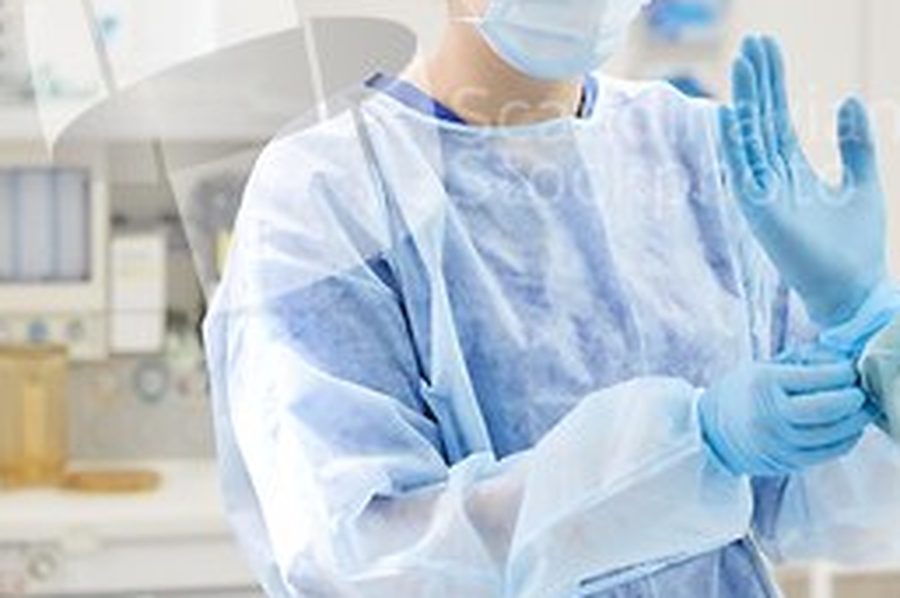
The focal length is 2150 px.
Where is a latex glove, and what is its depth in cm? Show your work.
Pixel: (800, 197)
Opposite edges: (744, 40), (856, 309)
Apparent size = sqrt((856 - 744)^2 + (309 - 40)^2) = 291 px
Actual size: about 21.3 cm
Distance from the camera = focal length * actual size / apparent size = 2150 * 21.3 / 291 = 157.4 cm
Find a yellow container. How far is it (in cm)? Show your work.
Pixel: (26, 414)
Opposite edges: (22, 344), (26, 484)
Apparent size = sqrt((26 - 22)^2 + (484 - 344)^2) = 140 px
Actual size: about 18.5 cm
Distance from the camera = focal length * actual size / apparent size = 2150 * 18.5 / 140 = 284.1 cm
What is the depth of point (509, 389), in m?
1.658
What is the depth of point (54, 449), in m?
2.855
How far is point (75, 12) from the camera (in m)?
1.711
